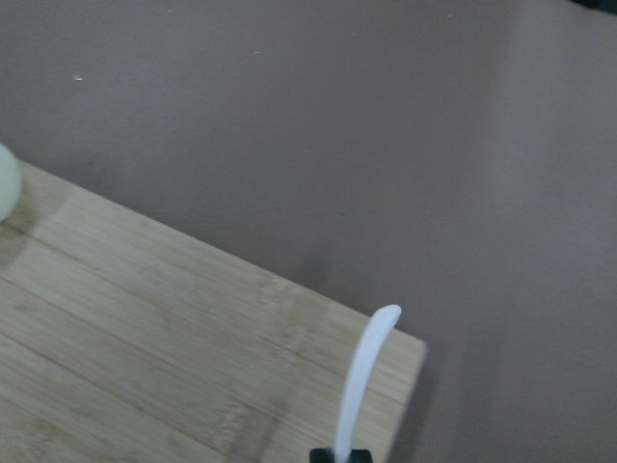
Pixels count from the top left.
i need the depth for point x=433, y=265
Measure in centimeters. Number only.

29.9

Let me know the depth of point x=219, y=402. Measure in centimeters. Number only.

23.1

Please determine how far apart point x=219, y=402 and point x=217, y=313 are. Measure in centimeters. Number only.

4.7

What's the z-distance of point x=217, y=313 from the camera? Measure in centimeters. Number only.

25.3

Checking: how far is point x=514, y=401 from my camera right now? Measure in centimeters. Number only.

26.1

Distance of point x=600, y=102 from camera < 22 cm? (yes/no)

no

